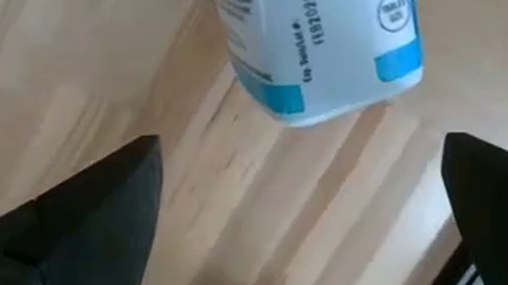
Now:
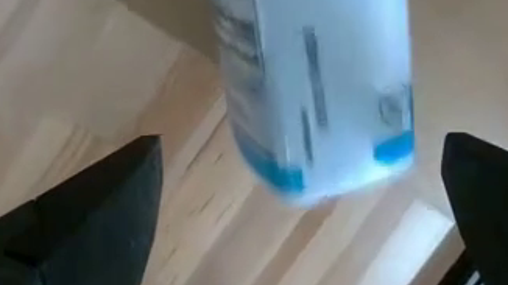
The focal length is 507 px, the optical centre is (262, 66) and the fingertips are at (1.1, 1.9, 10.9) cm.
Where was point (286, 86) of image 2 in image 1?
out of view
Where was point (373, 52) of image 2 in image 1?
out of view
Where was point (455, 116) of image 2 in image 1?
[471, 38]
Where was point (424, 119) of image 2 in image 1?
[434, 39]
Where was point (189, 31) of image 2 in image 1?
out of view
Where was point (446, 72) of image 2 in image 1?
out of view
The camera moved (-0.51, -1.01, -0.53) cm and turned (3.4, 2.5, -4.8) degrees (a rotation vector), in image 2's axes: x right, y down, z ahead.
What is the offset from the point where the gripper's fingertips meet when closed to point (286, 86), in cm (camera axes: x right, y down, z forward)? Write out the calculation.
Match in image 1: out of view, so can't triangulate
Depth by eye ≈ 9.3 cm
Right of the camera = (x − centre x) × depth ÷ focal length = (286 − 262) × 9.3 ÷ 507 = 0.4 cm
Down from the camera = (y − centre y) × depth ÷ focal length = (86 − 66) × 9.3 ÷ 507 = 0.4 cm
From the fingertips = (right, down, depth) − fingertips = (0.4, 0.4, 9.3) − (1.1, 1.9, 10.9) = (-0.7, -1.5, -1.6) cm
Between the fingers? no
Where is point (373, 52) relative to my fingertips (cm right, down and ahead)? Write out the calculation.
Match in image 1: out of view, so can't triangulate
Depth by eye ≈ 9.6 cm
Right of the camera = (x − centre x) × depth ÷ focal length = (373 − 262) × 9.6 ÷ 507 = 2.1 cm
Down from the camera = (y − centre y) × depth ÷ focal length = (52 − 66) × 9.6 ÷ 507 = -0.3 cm
From the fingertips = (right, down, depth) − fingertips = (2.1, -0.3, 9.6) − (1.1, 1.9, 10.9) = (1.0, -2.2, -1.3) cm
Between the fingers? no
